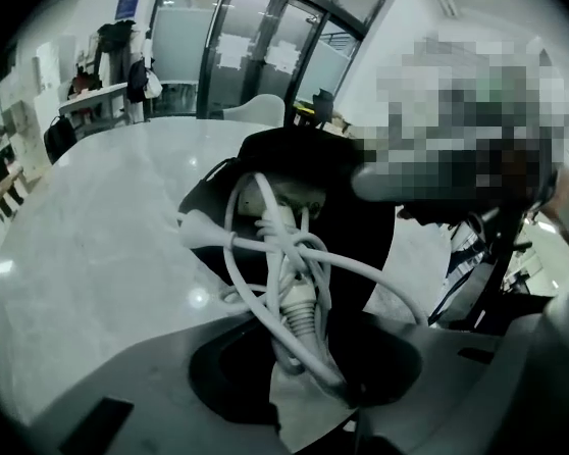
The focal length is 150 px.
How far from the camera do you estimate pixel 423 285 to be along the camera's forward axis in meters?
0.213

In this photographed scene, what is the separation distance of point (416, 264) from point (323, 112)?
8.849 feet

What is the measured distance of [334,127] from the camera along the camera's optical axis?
2230 mm

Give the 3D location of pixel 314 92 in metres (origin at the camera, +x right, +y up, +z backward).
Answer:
(0.530, 2.726, -2.504)

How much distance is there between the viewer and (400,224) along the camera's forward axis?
0.326m

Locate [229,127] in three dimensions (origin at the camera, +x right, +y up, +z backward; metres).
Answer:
(-0.164, 0.294, -0.404)

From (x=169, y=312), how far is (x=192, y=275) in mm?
39

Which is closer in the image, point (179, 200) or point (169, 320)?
point (169, 320)

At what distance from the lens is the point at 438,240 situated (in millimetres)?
364

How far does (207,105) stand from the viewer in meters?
2.173

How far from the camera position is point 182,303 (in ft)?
0.379

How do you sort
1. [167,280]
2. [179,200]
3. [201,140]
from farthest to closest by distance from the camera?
[201,140] → [179,200] → [167,280]

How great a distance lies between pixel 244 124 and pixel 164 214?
420mm

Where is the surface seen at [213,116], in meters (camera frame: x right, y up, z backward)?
(-0.496, 0.751, -0.897)

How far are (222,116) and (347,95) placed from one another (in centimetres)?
285.2

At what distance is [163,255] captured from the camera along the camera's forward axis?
137mm

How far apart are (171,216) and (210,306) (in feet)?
0.385

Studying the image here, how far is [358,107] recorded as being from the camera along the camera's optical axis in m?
2.588

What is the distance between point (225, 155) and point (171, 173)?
0.111 meters

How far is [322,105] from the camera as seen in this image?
2.052m

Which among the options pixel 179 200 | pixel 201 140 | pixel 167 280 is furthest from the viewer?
pixel 201 140

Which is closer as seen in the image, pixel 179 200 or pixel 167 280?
pixel 167 280
